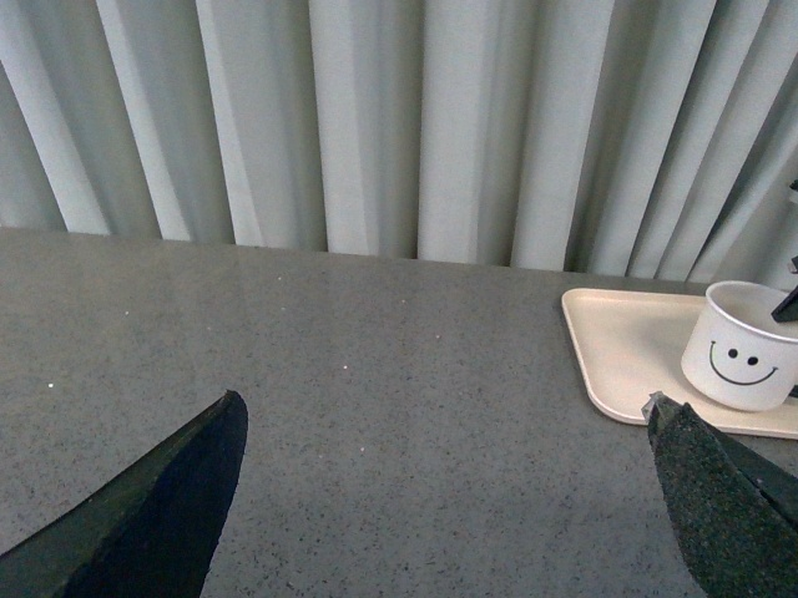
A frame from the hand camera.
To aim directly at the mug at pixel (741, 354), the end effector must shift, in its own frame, down.
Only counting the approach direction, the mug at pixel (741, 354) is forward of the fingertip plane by 10.2 inches.
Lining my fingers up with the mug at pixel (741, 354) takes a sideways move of 11.0 inches right.
